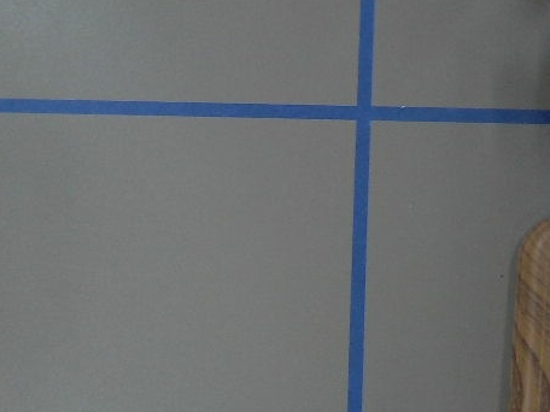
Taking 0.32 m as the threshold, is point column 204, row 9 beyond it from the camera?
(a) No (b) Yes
b
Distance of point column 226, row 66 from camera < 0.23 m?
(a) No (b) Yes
a
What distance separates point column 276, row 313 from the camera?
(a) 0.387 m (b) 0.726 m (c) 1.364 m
a
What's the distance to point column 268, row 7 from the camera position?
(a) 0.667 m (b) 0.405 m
b
